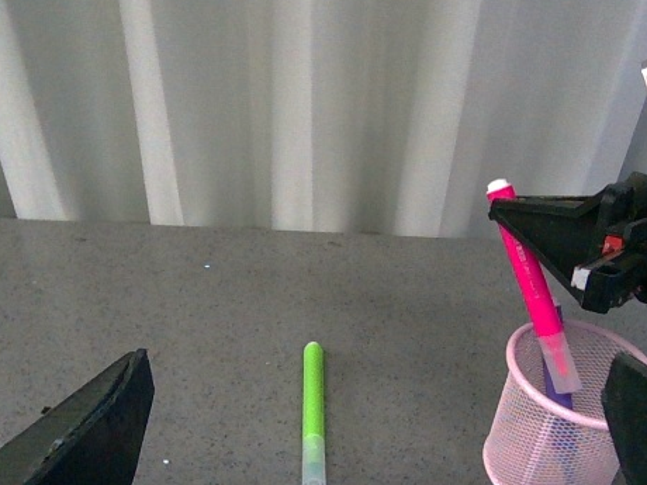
closer to TCP (the green marker/the pink pen) = The pink pen
